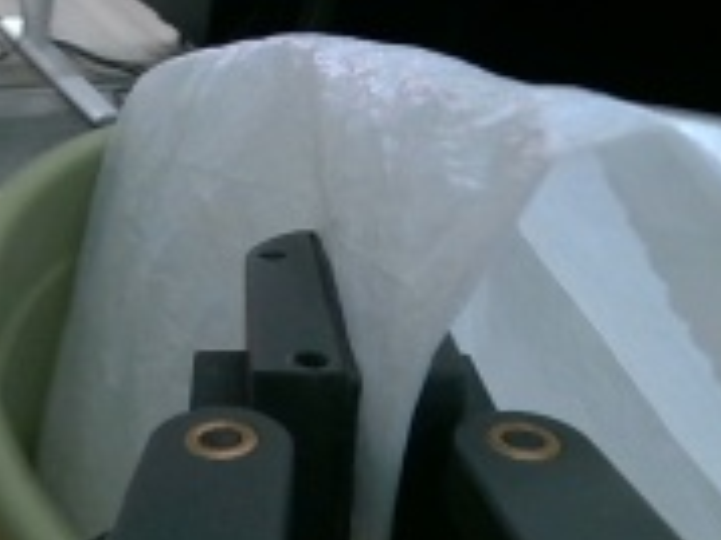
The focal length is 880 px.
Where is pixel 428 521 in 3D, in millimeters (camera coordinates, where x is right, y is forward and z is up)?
(7, 85, -25)

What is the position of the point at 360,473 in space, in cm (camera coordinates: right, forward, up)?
(0.0, 8.6, -2.0)

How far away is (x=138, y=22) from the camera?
2.389 m

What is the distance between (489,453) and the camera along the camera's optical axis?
0.075m

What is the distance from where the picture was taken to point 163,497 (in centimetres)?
6.6

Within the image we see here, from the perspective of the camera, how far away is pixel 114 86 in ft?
6.725

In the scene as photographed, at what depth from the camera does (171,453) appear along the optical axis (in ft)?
0.238

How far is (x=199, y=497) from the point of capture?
0.218ft

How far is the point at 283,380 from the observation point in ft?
0.274

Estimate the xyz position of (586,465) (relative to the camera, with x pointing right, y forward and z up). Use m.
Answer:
(0.019, 0.074, -0.016)

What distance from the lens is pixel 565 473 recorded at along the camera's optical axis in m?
0.073

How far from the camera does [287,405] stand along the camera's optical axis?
0.275 ft

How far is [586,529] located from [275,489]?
2.4cm

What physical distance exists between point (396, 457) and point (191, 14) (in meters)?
2.016
